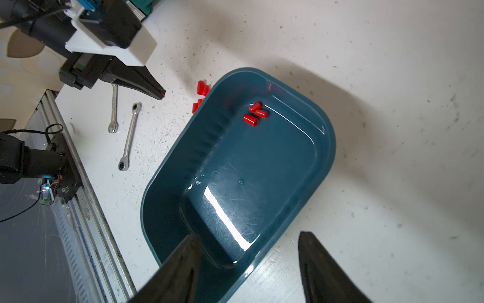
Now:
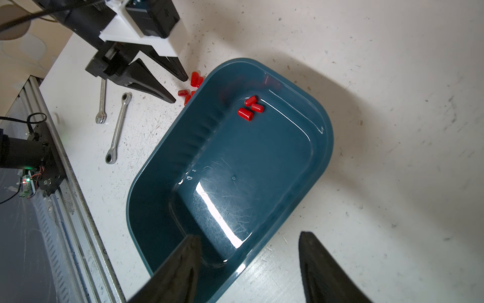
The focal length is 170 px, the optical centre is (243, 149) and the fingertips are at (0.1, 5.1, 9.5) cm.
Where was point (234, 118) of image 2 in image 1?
[240, 124]
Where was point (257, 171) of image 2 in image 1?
[263, 175]
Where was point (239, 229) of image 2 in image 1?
[248, 231]
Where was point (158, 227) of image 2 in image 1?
[170, 231]
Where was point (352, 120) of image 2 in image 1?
[355, 122]
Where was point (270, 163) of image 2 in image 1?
[276, 166]
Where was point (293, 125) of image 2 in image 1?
[297, 129]
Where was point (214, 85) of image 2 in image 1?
[220, 94]
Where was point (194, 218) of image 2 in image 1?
[204, 222]
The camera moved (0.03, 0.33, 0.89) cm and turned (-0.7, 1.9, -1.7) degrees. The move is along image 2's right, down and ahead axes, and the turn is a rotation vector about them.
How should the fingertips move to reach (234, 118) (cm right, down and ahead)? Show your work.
Match in image 1: (240, 124)
Lens distortion: small
Corrected for the turn = (240, 124) rotated by (0.7, -1.9, 1.7) degrees = (235, 122)
Shift in y = 122 - 118 = 4 px, too small to triangulate
Depth by eye ≈ 25.2 cm
Right of the camera ≈ -1.3 cm
Down from the camera ≈ -4.3 cm
Offset = (right, down, depth) - fingertips = (-1.3, -4.3, 25.2) - (0.1, 5.1, 9.5) = (-1.4, -9.4, 15.7) cm
If I closed now, would that point be between the fingertips? no
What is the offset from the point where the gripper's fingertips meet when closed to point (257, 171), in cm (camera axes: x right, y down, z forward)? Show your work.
Match in image 1: (263, 175)
Lens distortion: small
Corrected for the turn = (263, 175) rotated by (0.7, -1.9, 1.7) degrees = (257, 173)
Shift in y = 173 - 171 = 2 px, too small to triangulate
Depth by eye ≈ 22.7 cm
Right of the camera ≈ 1.8 cm
Down from the camera ≈ 2.7 cm
Offset = (right, down, depth) - fingertips = (1.8, 2.7, 22.7) - (0.1, 5.1, 9.5) = (1.7, -2.4, 13.2) cm
If I closed now, would that point be between the fingertips? no
